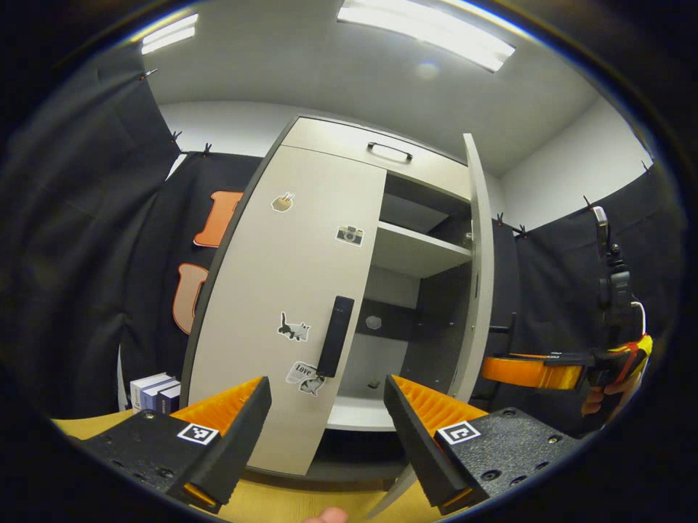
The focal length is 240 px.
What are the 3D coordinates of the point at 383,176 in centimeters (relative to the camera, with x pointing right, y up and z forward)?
(8.1, 21.8, 49.4)

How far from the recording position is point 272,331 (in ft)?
1.16

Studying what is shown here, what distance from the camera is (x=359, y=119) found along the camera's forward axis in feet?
5.97

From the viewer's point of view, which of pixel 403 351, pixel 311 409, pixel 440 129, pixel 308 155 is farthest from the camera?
pixel 440 129

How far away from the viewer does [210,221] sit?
874mm

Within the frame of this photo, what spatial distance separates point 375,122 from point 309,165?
188.2cm

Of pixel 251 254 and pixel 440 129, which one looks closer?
pixel 251 254

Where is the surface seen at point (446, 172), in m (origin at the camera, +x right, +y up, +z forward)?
(0.267, 0.271, 0.546)

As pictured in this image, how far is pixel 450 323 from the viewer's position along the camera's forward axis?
52.0cm

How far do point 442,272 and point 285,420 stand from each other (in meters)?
0.58

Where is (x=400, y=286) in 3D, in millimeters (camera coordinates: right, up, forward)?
(177, -95, 767)

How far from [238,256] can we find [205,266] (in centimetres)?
59.8

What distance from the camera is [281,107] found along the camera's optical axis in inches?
64.53

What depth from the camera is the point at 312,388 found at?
34.0cm

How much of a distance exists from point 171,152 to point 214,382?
1.22 m

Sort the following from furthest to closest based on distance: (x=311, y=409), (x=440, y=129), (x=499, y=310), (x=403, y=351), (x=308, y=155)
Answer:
(x=440, y=129)
(x=499, y=310)
(x=403, y=351)
(x=308, y=155)
(x=311, y=409)

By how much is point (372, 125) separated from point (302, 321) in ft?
7.21

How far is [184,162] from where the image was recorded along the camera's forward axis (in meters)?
0.91

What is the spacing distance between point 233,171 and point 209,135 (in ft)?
3.33

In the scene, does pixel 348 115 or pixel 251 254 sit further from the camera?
pixel 348 115

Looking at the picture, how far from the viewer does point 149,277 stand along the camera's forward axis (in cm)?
73.6

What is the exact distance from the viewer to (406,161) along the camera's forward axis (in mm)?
528

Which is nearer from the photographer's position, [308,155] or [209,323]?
[209,323]
